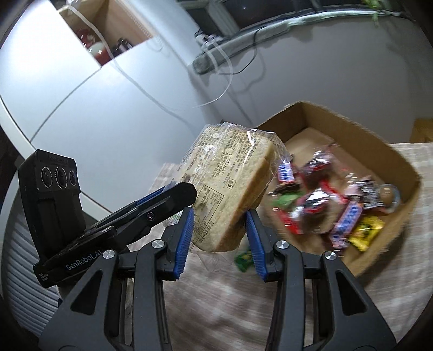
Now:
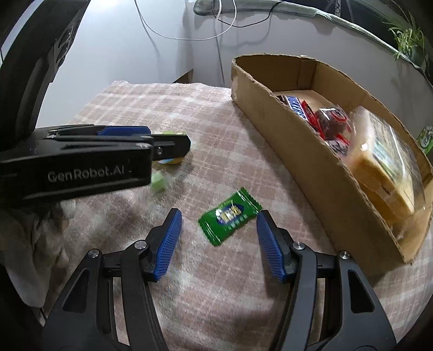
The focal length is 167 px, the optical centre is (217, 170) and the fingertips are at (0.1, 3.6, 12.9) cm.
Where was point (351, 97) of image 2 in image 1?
[337, 127]
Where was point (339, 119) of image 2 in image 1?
[319, 167]
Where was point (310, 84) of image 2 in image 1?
[304, 122]
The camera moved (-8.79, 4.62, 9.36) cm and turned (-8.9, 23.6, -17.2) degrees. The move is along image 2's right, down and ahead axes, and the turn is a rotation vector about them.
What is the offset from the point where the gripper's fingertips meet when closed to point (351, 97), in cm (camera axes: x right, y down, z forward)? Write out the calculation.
Match in image 1: (337, 127)
Lens distortion: too large to triangulate
Depth ~ 16.6 cm
Right of the camera ~ 19.6 cm
Down from the camera ~ -10.6 cm
Offset = (right, down, depth) - fingertips = (19.6, -10.6, 16.6) - (0.1, 3.6, 12.9) = (19.5, -14.2, 3.7) cm
Between the fingers? no
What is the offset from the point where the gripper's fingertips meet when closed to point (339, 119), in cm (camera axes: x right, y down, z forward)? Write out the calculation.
Match in image 1: (319, 167)
Lens distortion: too large to triangulate
Depth ~ 13.8 cm
Right of the camera ~ 13.1 cm
Down from the camera ~ -5.5 cm
Offset = (right, down, depth) - fingertips = (13.1, -5.5, 13.8) - (0.1, 3.6, 12.9) = (13.0, -9.1, 0.9) cm
Between the fingers? no
